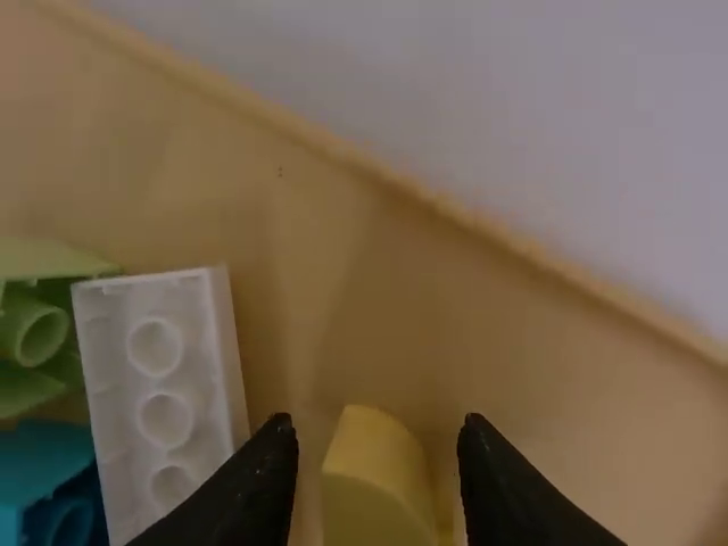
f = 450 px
From the camera's view, which way should the gripper move to reach the white plastic brick at (165, 387): left or right?
=> left
If the pale yellow block at (374, 479) were pushed toward the right edge of the photo, would it get horizontally farther from the white plastic brick at (165, 387)?
=> yes
Scrolling through this picture from its lower end, which of the white plastic brick at (165, 387) or the pale yellow block at (374, 479) do you come across first?
=> the pale yellow block
Rotate this image 180 degrees: would the white plastic brick at (165, 387) then appear higher than the pale yellow block at (374, 479)?
=> no
